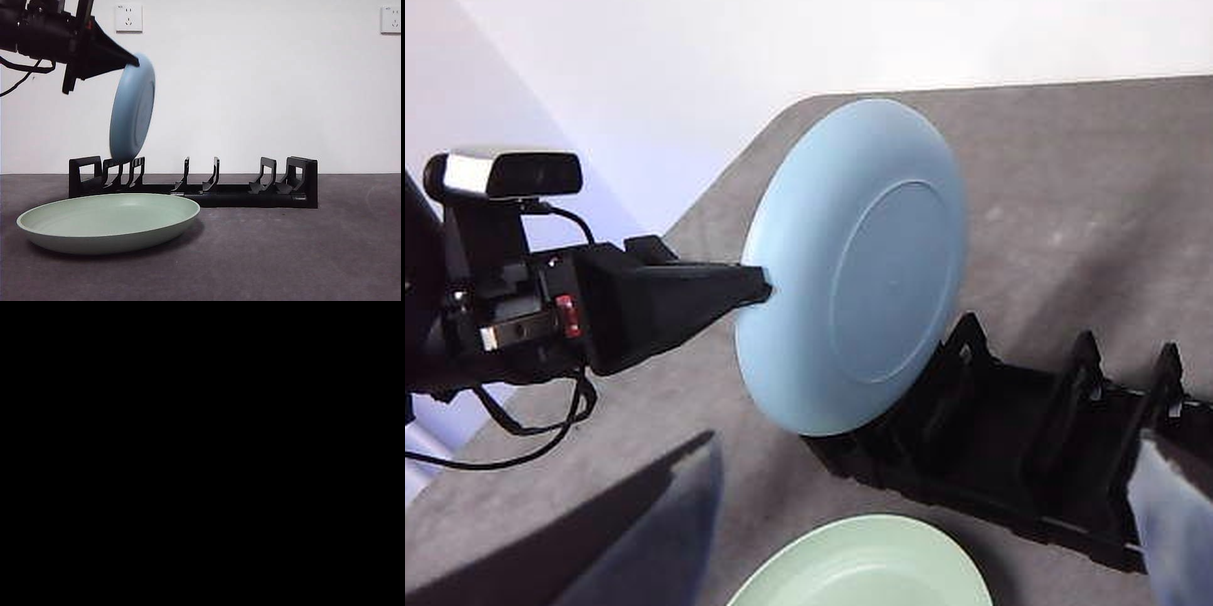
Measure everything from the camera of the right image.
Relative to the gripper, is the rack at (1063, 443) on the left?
No.
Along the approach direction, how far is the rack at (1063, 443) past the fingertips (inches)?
Still 13.4 in.
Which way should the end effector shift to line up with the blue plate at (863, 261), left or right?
Pretty sure it's left.
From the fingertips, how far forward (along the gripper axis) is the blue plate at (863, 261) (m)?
0.295 m along the approach axis.
